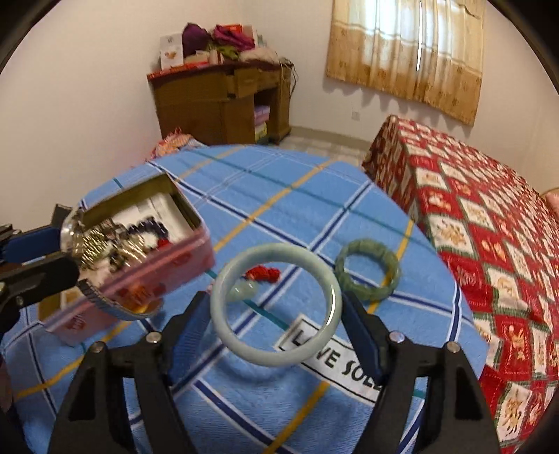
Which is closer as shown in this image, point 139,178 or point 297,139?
point 139,178

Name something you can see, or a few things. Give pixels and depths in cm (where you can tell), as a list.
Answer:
- red patterned cover (489, 227)
- wooden cabinet (224, 101): 94.3 cm
- blue checked cloth (280, 196): 26.8 cm
- red knot (266, 272): 18.5 cm
- pale jade bangle (218, 307)
- green segmented bracelet (393, 271)

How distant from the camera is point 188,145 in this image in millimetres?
1106

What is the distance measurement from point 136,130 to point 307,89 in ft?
5.14

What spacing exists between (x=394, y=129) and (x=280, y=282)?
911mm

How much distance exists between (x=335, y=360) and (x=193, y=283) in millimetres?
140

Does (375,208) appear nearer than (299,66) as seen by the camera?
Yes

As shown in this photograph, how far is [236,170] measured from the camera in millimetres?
316

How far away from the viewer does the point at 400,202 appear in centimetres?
50.5

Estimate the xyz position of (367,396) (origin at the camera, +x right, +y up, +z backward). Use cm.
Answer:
(6.6, -11.0, -10.8)

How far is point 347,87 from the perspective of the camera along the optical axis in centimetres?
153.3

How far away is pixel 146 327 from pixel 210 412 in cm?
9.0

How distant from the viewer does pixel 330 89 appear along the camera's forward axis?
1.61m

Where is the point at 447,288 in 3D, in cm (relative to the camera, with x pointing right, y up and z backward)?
(17.1, -5.0, -15.4)

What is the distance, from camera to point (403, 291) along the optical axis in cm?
16.4

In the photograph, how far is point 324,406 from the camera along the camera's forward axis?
4.33 inches

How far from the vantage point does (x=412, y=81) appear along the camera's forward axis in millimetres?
1167

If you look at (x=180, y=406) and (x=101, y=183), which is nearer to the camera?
(x=180, y=406)
